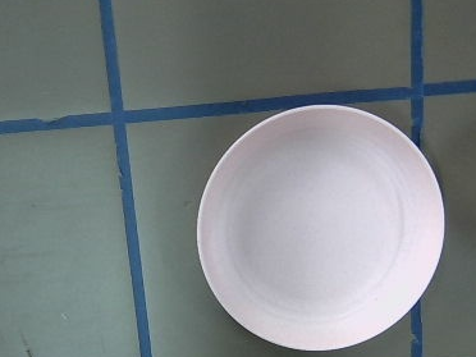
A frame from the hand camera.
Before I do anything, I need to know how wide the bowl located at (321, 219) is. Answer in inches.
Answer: 7.8 in or so.
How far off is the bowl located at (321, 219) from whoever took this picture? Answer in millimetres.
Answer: It's about 500 mm away.
